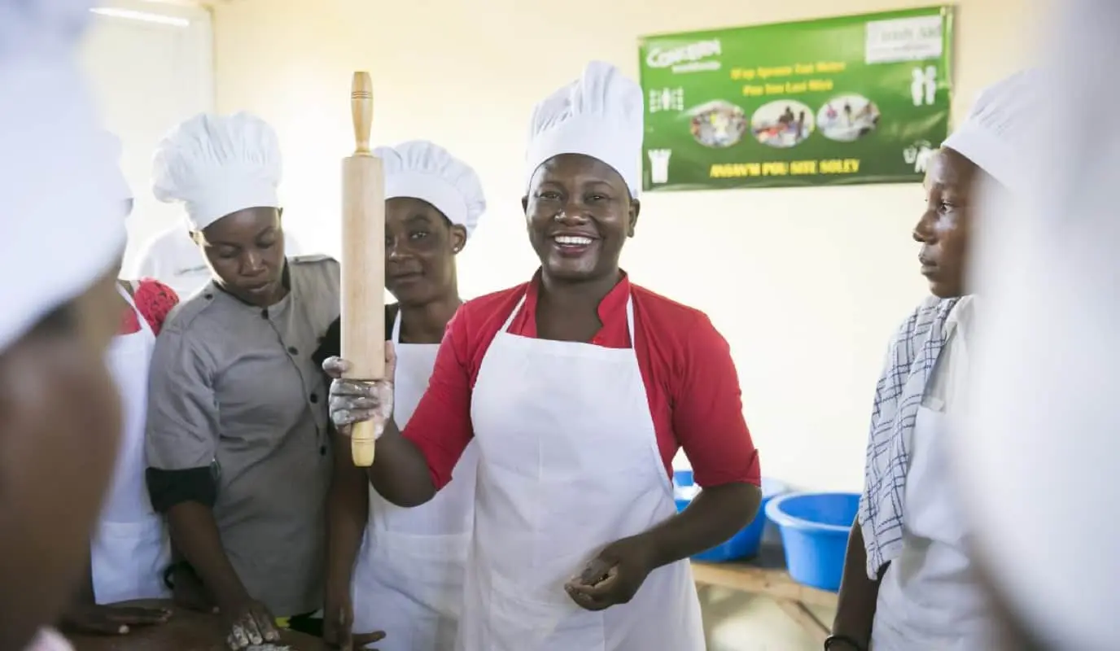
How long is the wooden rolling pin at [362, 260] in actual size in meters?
0.49 metres.

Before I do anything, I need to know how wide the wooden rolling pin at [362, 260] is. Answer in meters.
0.05 metres.

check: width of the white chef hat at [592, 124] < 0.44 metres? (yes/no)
Yes.

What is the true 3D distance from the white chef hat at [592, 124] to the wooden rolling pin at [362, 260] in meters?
0.47 metres.

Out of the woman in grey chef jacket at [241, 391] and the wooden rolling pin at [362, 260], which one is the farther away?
The woman in grey chef jacket.

